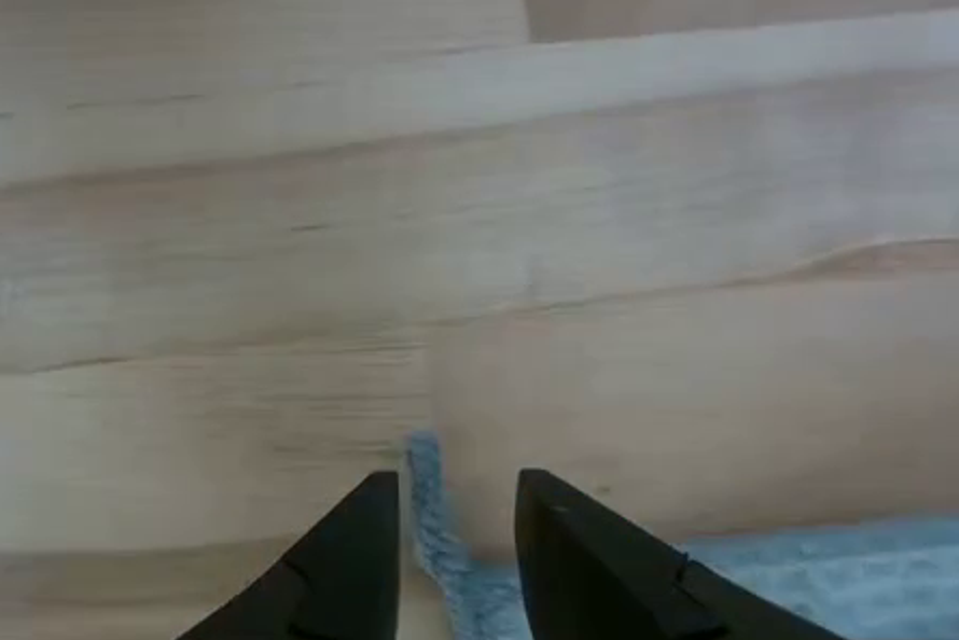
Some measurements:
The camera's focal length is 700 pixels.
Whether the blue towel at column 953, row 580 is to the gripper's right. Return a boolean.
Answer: True
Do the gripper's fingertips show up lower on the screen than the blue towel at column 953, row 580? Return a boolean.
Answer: False
